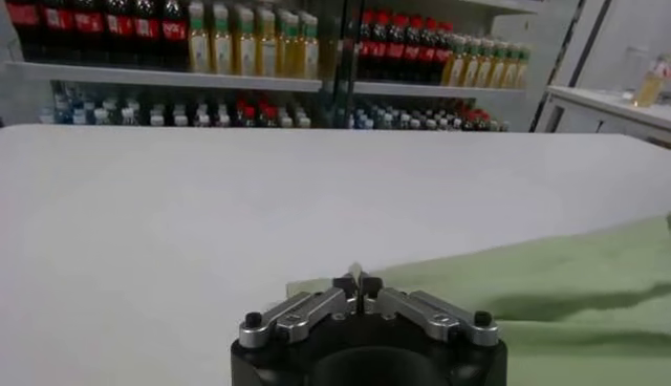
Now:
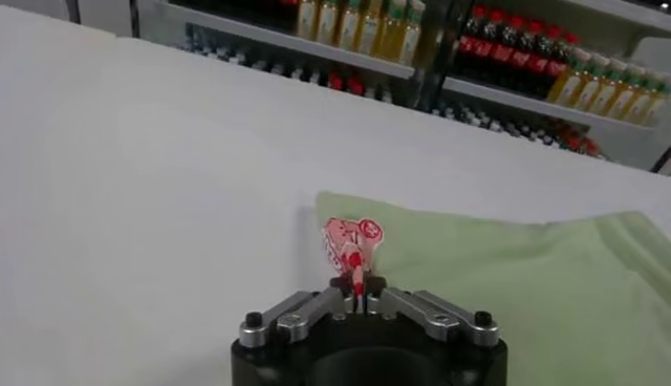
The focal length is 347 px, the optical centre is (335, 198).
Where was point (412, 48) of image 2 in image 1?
[314, 62]
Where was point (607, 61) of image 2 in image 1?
[479, 41]
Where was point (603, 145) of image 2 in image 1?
[491, 111]
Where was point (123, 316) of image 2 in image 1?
out of view
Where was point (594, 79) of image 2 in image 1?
[473, 58]
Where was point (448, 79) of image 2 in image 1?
[355, 84]
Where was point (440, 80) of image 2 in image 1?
[349, 86]
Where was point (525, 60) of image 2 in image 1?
[416, 53]
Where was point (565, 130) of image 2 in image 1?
[459, 105]
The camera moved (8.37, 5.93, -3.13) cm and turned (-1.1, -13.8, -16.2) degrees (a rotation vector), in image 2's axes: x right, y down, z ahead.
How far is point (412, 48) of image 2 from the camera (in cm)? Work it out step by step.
In image 1: (314, 62)
Lens distortion: small
Without the rotation = (314, 62) rotated by (1.1, 13.8, 16.2) degrees = (439, 62)
Disparity in x = 439 - 412 = 27 px
Pixels from centre = 439 - 335 = 104 px
Depth = (focal length * move right - pixels from centre * move ahead) / disparity = (347 * 8.37 - 104 * (-3.13)) / 27 = (2904.39 - (-325.52)) / 27 = 3229.91 / 27 = 119.6 cm
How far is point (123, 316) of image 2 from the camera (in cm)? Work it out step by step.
In image 1: out of view, so can't triangulate
Estimated depth ~ 19.0 cm
